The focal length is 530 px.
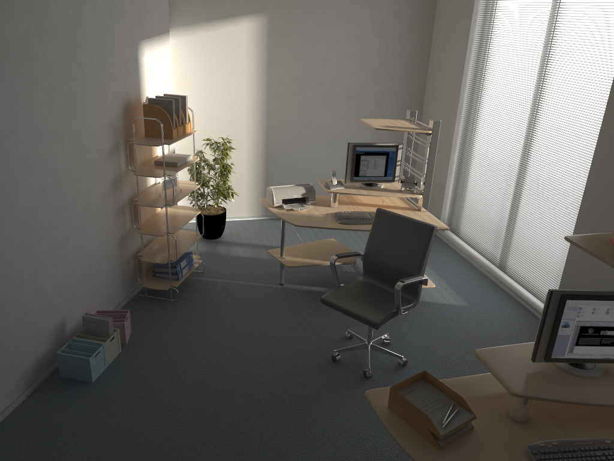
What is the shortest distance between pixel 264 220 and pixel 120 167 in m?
2.46

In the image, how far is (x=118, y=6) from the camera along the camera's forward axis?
155 inches

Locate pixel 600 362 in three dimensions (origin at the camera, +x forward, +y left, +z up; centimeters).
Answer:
(245, -135, -61)

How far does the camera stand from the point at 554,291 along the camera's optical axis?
91.2 inches

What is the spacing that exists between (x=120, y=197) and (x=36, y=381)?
59.4 inches

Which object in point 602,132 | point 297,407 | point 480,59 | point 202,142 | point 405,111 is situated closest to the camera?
point 297,407

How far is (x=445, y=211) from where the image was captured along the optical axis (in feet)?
20.4

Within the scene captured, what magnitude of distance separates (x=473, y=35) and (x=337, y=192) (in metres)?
2.32

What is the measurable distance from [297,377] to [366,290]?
799 mm

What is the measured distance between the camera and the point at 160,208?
486cm

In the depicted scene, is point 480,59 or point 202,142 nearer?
point 480,59

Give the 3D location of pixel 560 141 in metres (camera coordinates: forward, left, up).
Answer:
(4.40, -2.10, 0.74)

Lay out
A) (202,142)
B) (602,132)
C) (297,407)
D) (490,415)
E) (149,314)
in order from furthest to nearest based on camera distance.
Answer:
1. (202,142)
2. (149,314)
3. (602,132)
4. (297,407)
5. (490,415)

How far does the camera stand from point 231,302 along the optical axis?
15.2 feet

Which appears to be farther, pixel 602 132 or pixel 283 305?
pixel 283 305

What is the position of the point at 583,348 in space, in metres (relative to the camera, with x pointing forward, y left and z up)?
(2.43, -1.26, -0.54)

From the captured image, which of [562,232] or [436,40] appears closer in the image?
[562,232]

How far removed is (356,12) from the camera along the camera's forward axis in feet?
19.3

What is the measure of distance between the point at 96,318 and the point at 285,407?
147 cm

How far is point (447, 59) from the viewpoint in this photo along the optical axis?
5.92 metres

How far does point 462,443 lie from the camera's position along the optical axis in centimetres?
224

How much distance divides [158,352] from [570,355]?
277cm

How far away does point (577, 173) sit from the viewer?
4.24m
